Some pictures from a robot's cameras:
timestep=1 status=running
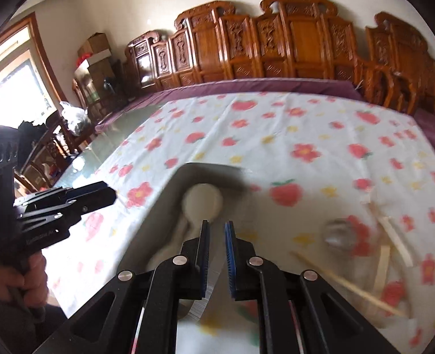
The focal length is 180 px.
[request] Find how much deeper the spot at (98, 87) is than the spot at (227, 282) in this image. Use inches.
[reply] Depth-wise, the spot at (98, 87) exceeds the spot at (227, 282) by 45.9 in.
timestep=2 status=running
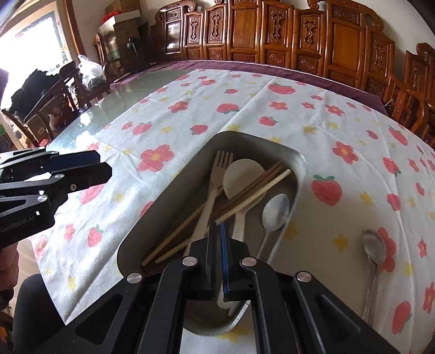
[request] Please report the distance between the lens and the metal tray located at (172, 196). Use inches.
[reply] The distance from the camera to the metal tray located at (172, 196) is 7.3 in.
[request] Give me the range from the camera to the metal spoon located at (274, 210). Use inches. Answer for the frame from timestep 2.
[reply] The camera sees the metal spoon located at (274, 210) at a depth of 7.3 in.
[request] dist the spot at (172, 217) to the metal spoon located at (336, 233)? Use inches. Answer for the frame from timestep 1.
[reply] The distance separating the spot at (172, 217) and the metal spoon located at (336, 233) is roughly 9.4 in.
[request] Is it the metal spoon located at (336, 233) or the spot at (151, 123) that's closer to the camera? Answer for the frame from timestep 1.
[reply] Between the metal spoon located at (336, 233) and the spot at (151, 123), the one more in the foreground is the metal spoon located at (336, 233).
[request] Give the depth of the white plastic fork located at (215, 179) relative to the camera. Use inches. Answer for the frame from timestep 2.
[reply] The white plastic fork located at (215, 179) has a depth from the camera of 8.9 in.
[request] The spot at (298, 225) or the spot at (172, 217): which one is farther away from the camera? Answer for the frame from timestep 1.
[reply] Given the spot at (298, 225) and the spot at (172, 217), the farther one from the lens is the spot at (172, 217).
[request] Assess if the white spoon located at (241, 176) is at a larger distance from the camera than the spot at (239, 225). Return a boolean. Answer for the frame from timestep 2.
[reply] True
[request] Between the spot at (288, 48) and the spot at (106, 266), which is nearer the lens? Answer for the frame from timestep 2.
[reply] Comparing the spot at (106, 266) with the spot at (288, 48), the nearer to the camera is the spot at (106, 266).
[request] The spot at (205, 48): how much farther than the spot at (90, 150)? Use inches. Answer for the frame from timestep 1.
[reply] Compared with the spot at (90, 150), the spot at (205, 48) is farther from the lens by 17.1 in.
